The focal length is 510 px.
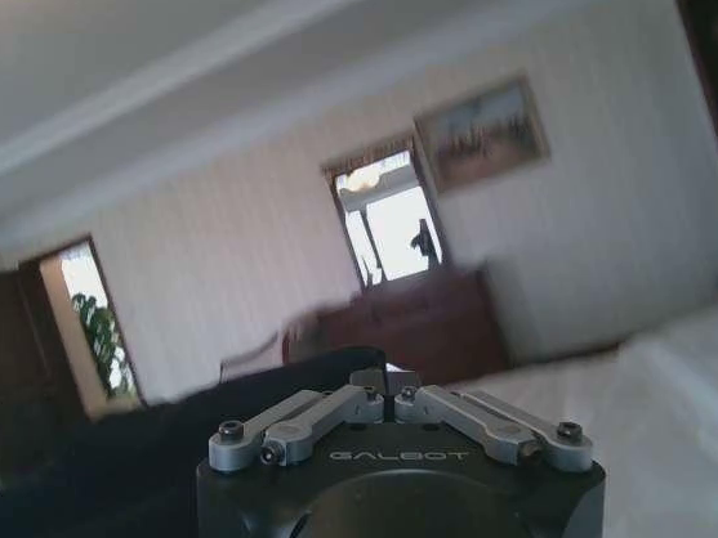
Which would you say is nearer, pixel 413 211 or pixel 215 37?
pixel 215 37

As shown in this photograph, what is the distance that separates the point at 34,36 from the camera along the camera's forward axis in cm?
234.1

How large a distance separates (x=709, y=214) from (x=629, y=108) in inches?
32.69

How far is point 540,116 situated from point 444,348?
1.673 meters

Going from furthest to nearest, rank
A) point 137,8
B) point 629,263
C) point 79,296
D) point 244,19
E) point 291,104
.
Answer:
point 79,296 > point 291,104 > point 629,263 > point 244,19 > point 137,8

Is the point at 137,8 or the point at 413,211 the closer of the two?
the point at 137,8

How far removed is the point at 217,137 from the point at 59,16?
5.818 ft

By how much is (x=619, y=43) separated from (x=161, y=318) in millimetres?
4044

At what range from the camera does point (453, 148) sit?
353.0 cm

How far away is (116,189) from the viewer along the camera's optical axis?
171.89 inches

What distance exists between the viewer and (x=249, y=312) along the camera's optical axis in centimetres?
414.0

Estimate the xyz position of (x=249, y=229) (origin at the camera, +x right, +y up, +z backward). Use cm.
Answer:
(-88.1, 31.6, -405.3)

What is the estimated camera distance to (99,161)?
3.915m

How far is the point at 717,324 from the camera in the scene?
1.392 meters

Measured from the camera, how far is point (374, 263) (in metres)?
3.763

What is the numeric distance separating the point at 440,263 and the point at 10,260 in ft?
13.447

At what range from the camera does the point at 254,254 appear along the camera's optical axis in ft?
13.332

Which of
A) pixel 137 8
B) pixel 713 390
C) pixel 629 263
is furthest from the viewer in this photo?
pixel 629 263

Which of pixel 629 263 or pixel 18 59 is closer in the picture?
pixel 18 59

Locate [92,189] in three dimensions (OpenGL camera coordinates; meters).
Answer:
(-2.360, 0.702, -4.422)

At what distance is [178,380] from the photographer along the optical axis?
4.412 metres

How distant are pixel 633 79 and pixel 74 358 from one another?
532.8cm

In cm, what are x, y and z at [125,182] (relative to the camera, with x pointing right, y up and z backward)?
(-201.8, 75.3, -433.0)
